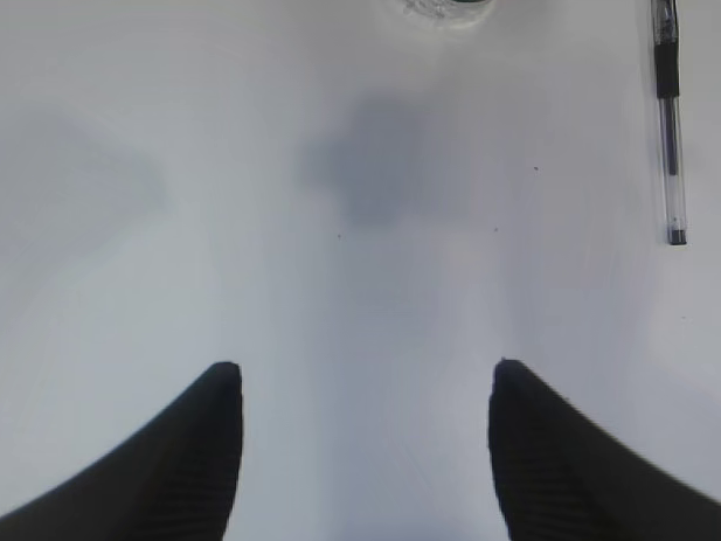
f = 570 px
As for the point at x=660, y=223 and the point at x=159, y=354, the farther away is the point at x=660, y=223.
The camera is separated from the point at x=465, y=157 by 12 in.
In the real scene, the point at x=660, y=223 and the point at x=482, y=299 are separated by 5 in, point to point.
The camera sees the point at x=210, y=332 at a depth of 11 in.
Relative to the camera, the point at x=408, y=264 sits at a depth of 12 in.
From the viewpoint of this photo, the point at x=453, y=234 is 12 in away.
Seen from the camera, the point at x=482, y=299 lies at a depth of 12 in.
